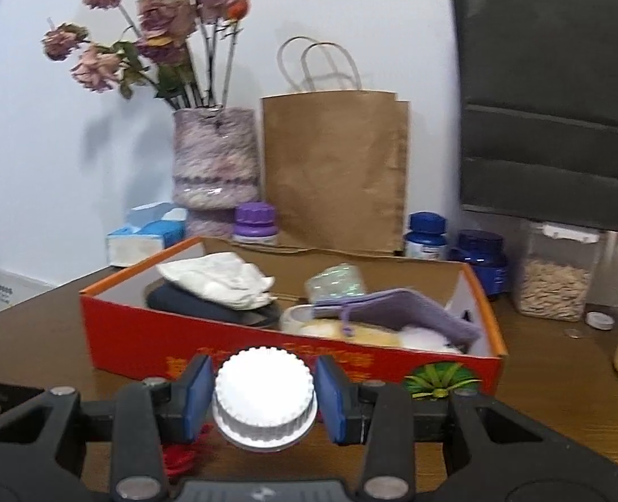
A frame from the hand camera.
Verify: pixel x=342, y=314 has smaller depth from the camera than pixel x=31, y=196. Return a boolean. true
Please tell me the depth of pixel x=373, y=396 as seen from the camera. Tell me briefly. Looks like 9.7 centimetres.
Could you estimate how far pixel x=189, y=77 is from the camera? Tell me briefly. The camera is 53.8 centimetres from pixel x=189, y=77.
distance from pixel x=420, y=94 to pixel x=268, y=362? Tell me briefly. I get 53.7 centimetres.
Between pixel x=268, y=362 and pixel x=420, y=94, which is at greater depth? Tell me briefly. Pixel x=420, y=94 is farther.
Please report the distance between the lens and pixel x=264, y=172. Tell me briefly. Depth: 63.3 centimetres.
